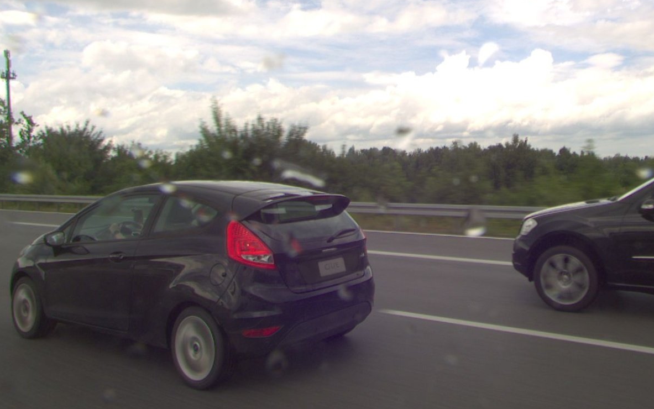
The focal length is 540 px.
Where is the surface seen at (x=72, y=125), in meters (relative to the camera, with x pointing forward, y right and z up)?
(43.29, -18.69, 5.77)

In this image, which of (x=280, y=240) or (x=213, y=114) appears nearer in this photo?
(x=280, y=240)

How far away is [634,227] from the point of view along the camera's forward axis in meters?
5.32

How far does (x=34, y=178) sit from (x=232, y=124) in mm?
16078

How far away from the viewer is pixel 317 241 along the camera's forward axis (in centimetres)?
338

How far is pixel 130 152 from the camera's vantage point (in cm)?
4048

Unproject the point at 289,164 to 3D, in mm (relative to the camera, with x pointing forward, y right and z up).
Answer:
(27507, -1765, 1917)

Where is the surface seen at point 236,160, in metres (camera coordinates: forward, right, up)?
(26.32, -4.18, 2.00)

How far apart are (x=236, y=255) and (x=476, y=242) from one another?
30.9 feet

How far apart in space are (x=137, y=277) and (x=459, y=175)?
666 inches

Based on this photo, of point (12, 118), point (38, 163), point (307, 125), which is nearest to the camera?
point (307, 125)

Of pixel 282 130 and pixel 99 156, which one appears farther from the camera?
pixel 99 156

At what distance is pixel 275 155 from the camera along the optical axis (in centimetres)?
2714

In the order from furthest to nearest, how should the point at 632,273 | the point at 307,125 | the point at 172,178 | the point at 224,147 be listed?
the point at 172,178 → the point at 307,125 → the point at 224,147 → the point at 632,273

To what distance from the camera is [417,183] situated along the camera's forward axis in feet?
79.7

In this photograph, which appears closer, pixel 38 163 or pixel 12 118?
pixel 38 163

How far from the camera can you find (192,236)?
4598mm

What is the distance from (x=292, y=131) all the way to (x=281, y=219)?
25.5 meters

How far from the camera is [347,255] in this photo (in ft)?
11.0

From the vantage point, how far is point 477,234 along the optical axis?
1476 centimetres

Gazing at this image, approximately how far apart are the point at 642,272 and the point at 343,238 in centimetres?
382

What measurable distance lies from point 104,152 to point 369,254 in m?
43.1

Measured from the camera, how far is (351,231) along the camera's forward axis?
3.36m
